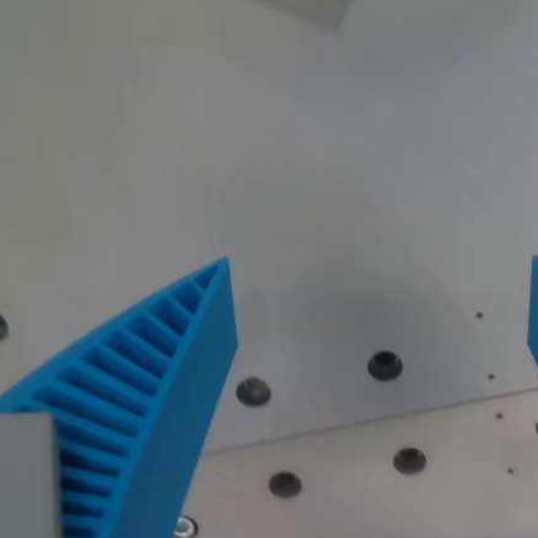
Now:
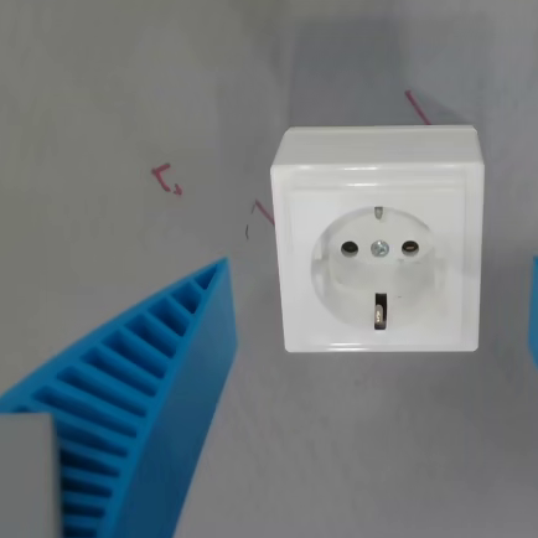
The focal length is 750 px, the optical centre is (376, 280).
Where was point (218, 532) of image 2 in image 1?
[42, 148]
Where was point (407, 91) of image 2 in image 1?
out of view
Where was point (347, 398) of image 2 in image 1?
[210, 53]
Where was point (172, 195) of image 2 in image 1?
out of view
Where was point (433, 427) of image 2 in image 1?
[277, 112]
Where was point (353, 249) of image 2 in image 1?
out of view
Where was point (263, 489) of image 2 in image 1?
[101, 118]
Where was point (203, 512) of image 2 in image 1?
[35, 121]
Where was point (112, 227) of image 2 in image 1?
out of view
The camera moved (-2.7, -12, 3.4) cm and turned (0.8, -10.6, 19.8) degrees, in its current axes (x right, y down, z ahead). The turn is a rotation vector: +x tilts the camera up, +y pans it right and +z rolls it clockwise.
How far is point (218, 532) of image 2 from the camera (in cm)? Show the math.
Match in image 1: (42, 148)
Lens distortion: small
Without the rotation = (42, 148) rotated by (-0.8, 10.6, -19.8) degrees = (174, 257)
Shift in y = 257 - 532 = -275 px
Pixels from centre = 257 - 280 = -23 px
Depth = (focal length * move down - pixels from centre * move ahead) / shift = (750 * (-12) - (-23) * 3.4) / (-275) = (-9000 - (-78.2)) / (-275) = -8921.8 / (-275) = 32.4 cm
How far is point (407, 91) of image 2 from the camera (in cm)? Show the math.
Match in image 1: out of view, so can't triangulate
Depth: about 24.9 cm
